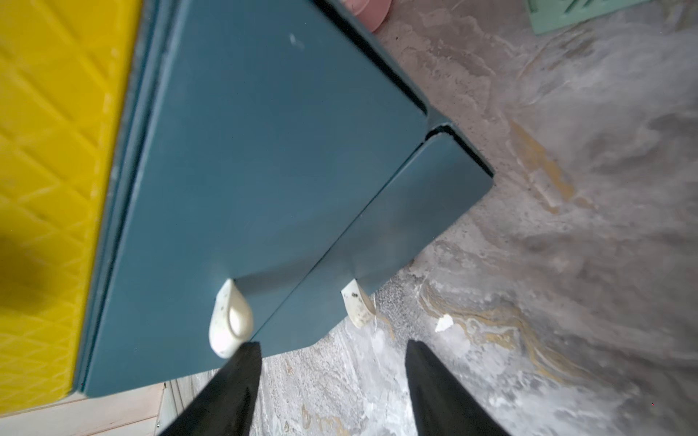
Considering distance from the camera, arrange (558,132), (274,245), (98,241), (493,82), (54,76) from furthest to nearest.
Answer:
(493,82) > (558,132) > (274,245) > (98,241) > (54,76)

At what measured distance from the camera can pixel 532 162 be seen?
124 millimetres

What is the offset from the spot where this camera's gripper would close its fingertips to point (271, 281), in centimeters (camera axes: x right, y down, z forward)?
(-2.9, -2.3, 1.3)

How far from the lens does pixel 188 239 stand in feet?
0.246

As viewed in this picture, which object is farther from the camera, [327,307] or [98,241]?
[327,307]

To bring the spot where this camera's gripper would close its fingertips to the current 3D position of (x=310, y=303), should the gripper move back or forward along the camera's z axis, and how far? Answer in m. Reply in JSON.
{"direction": "forward", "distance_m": 0.046}

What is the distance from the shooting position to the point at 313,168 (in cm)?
7.3

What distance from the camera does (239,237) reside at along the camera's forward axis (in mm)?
82

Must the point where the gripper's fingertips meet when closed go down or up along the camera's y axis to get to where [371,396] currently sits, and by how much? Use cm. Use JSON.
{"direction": "down", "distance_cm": 6.8}

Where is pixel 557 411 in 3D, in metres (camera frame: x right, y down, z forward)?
(0.095, 0.078, 0.104)

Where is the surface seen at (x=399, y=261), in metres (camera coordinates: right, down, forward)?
(0.040, 0.027, 0.151)

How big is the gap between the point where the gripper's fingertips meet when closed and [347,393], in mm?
120

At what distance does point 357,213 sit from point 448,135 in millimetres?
42

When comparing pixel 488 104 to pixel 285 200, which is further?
pixel 488 104

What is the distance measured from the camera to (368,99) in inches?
2.51

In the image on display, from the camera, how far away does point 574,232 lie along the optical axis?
109 millimetres

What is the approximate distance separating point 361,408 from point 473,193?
15.7cm

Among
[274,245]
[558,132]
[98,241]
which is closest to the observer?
[98,241]

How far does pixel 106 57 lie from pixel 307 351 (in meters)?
0.234

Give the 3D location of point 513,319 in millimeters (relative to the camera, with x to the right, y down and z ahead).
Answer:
(88, 48, 120)

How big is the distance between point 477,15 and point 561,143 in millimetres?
98

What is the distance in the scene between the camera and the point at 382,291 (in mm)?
177

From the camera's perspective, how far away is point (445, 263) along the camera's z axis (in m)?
0.148

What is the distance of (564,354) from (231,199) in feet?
0.482

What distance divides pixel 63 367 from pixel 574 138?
0.784ft

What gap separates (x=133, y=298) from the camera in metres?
0.084
